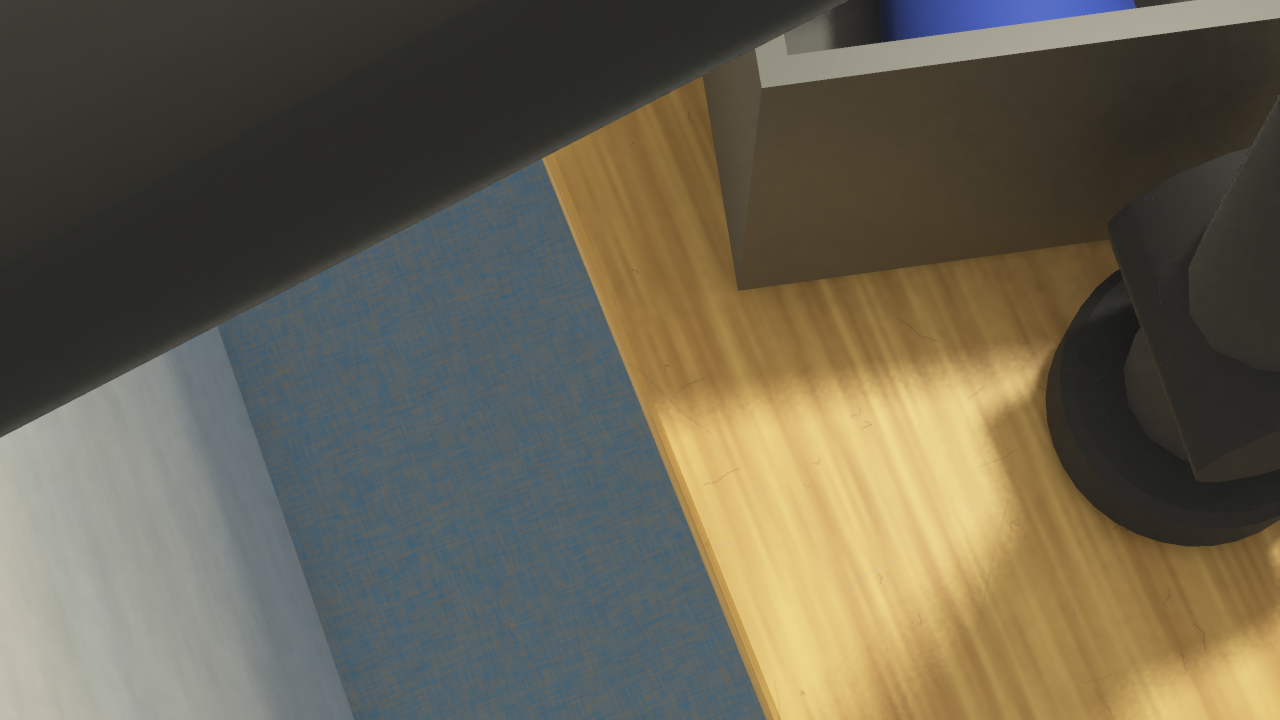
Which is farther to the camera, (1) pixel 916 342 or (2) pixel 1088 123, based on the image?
(1) pixel 916 342

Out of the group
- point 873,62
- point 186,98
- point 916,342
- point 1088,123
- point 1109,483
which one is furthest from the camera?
point 916,342

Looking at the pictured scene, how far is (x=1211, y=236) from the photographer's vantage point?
58.2 centimetres

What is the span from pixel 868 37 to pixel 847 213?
0.106 meters

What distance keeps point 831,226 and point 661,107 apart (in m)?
0.099

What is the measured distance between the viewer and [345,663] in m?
1.640

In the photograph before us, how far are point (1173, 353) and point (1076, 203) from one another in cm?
10.4

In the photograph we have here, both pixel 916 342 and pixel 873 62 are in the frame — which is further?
pixel 916 342

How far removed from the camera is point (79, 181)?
281 mm

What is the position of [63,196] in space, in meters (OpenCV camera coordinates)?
(-0.073, -0.021, 0.282)

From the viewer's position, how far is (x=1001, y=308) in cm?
75.0

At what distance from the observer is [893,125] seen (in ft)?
2.055

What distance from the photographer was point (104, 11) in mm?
278

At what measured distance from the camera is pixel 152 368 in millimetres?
1177

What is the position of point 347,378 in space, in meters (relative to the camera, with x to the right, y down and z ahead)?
(-0.223, 0.014, 1.702)

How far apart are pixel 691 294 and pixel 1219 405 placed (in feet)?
0.668

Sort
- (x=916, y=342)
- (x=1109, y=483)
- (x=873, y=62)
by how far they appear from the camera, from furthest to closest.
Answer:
(x=916, y=342), (x=1109, y=483), (x=873, y=62)

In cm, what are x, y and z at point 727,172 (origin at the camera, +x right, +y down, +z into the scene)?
(2.8, -6.1, 72.7)

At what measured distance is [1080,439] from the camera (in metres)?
0.702

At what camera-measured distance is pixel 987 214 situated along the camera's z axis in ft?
2.335

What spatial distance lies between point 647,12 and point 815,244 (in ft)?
1.507

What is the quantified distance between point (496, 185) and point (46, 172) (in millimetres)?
1469
